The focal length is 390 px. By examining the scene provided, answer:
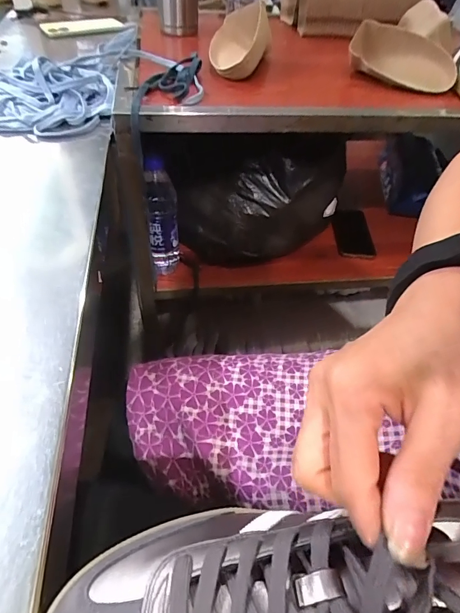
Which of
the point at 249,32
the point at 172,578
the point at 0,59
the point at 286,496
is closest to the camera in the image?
the point at 172,578

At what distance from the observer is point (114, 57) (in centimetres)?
64.5

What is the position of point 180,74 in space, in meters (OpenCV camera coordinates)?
(-0.075, -0.351, 0.579)

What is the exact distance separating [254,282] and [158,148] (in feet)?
1.047

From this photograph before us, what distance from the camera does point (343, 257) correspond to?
81.2 cm

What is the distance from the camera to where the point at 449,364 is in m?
0.164

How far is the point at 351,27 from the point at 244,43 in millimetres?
295

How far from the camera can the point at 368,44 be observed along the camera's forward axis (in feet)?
1.970

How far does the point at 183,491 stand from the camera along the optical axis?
1.312ft

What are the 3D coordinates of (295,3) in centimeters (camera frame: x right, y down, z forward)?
(14.2, -65.8, 82.2)

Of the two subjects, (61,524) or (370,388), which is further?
(61,524)

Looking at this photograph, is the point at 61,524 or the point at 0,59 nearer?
the point at 61,524

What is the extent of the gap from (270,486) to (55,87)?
55.8cm

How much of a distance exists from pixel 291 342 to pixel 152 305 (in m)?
0.430

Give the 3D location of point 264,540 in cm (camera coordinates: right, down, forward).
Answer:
(1.6, 10.9, 18.6)

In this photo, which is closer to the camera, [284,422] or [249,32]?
[284,422]

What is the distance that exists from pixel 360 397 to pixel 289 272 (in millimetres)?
640

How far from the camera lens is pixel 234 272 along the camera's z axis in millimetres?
783

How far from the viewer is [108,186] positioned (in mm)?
665

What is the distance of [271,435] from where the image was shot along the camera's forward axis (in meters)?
0.380

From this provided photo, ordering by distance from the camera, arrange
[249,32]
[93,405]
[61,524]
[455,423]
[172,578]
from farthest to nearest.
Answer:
1. [93,405]
2. [249,32]
3. [61,524]
4. [172,578]
5. [455,423]

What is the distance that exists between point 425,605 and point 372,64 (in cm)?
70.4

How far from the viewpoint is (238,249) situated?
0.759 m
